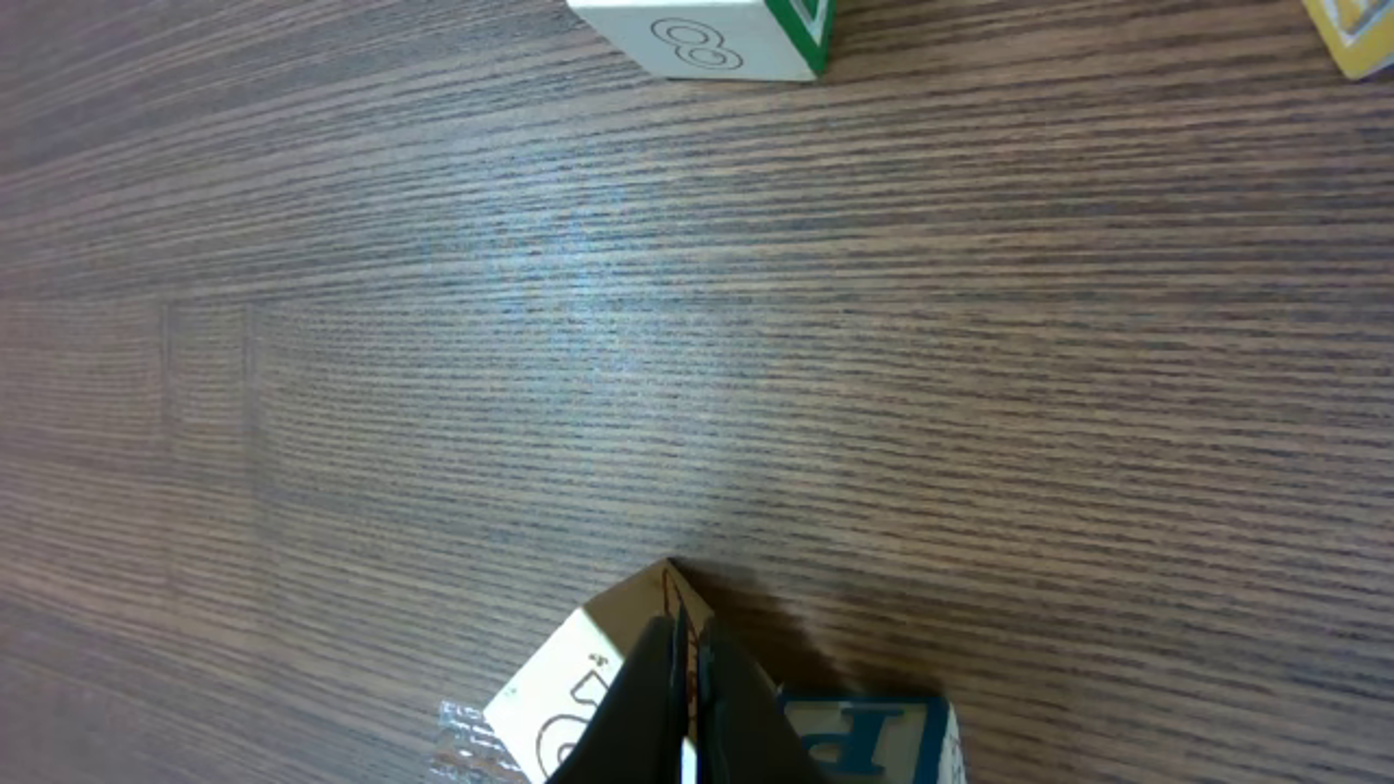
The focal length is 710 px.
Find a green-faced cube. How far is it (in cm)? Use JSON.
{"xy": [693, 40], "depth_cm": 10.3}
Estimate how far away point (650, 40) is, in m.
0.106
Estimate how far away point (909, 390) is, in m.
0.111
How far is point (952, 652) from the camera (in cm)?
11.0
